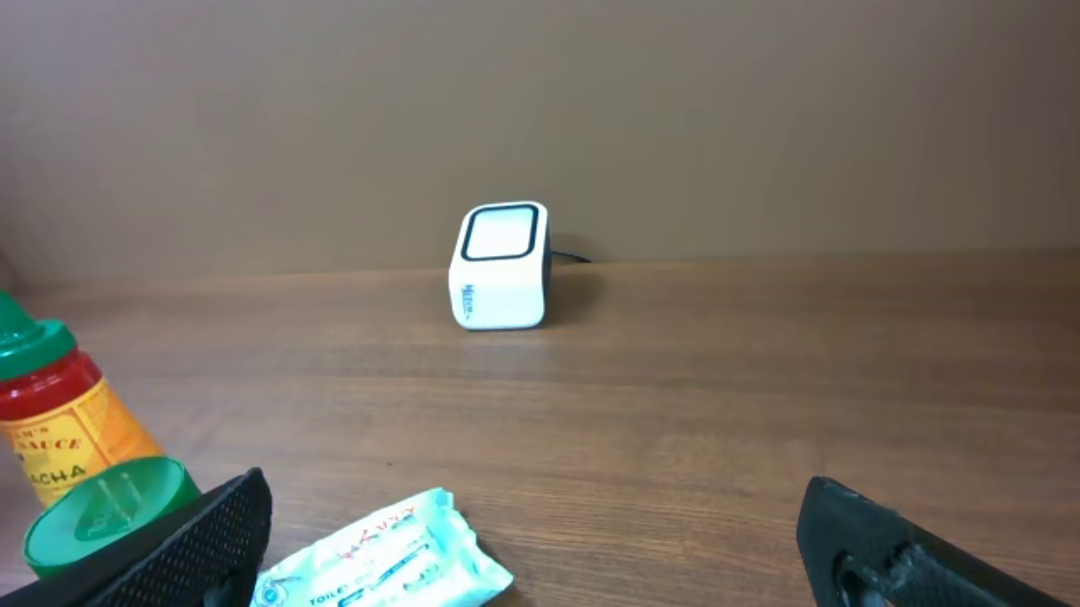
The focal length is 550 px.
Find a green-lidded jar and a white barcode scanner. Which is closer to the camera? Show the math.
Green-lidded jar: pixel (100, 515), depth ≈ 24.7 cm
White barcode scanner: pixel (502, 265), depth ≈ 50.3 cm
Comparison: 24.7 < 50.3
Answer: green-lidded jar
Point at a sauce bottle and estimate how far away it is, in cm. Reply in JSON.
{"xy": [51, 422], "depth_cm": 27.2}
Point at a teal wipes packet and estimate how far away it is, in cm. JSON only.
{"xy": [380, 560], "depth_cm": 27.1}
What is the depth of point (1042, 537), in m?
0.267
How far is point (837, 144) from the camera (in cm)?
51.7
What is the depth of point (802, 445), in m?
0.340
